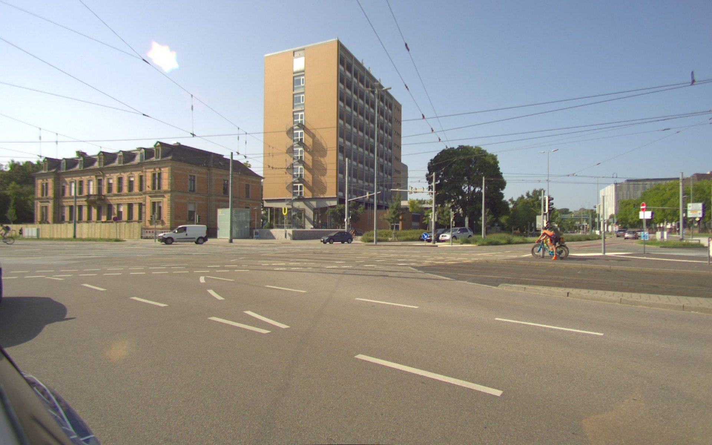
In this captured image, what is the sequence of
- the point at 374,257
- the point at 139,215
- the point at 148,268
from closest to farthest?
the point at 148,268
the point at 374,257
the point at 139,215

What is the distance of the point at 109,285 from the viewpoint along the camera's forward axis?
9.63 m

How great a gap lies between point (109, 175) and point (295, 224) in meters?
33.0

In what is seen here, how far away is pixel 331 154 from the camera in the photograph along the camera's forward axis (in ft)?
240

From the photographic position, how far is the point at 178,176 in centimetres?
5378

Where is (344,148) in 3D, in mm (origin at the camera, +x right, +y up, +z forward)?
(-1186, 14830, 77223)

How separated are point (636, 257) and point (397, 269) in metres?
16.4

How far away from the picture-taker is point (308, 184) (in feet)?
247

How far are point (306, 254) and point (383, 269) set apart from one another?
30.5 ft

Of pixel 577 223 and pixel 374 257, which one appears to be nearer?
pixel 374 257

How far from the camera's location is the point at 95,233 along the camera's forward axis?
5120cm

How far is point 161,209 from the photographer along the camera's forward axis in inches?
2094

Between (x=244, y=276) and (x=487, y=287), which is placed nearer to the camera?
(x=487, y=287)

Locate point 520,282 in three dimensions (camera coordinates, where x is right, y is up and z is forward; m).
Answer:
(5.06, -1.78, 11.00)

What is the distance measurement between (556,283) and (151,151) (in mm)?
60966

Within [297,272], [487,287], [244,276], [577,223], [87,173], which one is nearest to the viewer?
[487,287]

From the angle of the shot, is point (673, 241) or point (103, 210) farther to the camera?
point (103, 210)

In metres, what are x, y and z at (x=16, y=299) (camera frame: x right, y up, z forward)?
(-7.11, -1.61, 7.89)

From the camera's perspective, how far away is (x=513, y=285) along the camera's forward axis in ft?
31.4

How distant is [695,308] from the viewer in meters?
6.97

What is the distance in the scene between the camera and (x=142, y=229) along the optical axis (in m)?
54.7

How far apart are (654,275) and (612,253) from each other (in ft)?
39.7

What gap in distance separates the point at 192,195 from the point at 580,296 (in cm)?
5602
